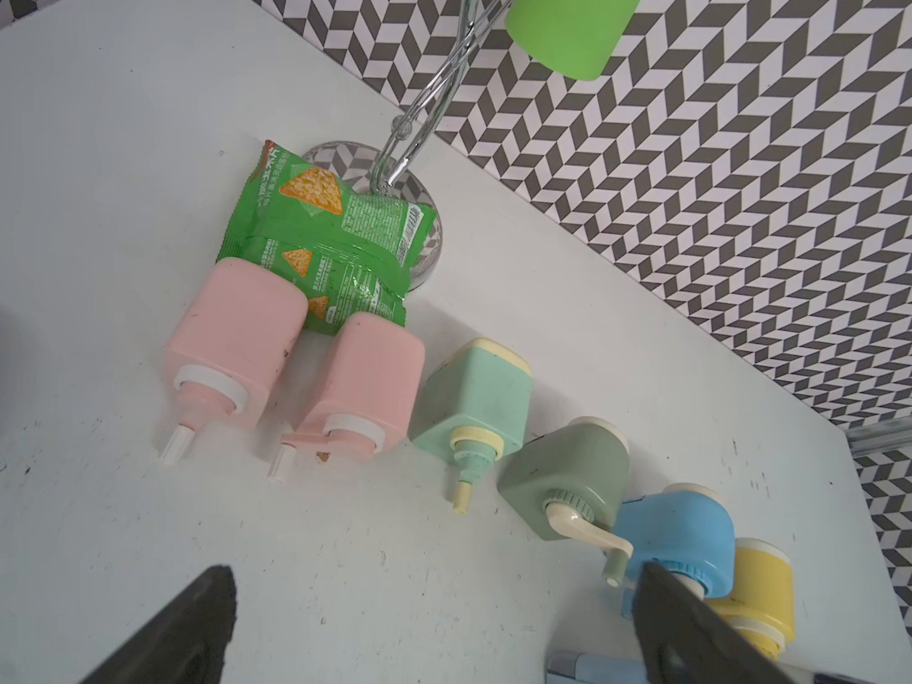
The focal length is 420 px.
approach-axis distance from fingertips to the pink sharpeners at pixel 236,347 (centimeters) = 12.8
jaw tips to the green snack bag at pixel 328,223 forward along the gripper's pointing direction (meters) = 0.238
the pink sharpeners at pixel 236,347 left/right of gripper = left
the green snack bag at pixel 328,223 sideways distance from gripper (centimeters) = left: 5.9
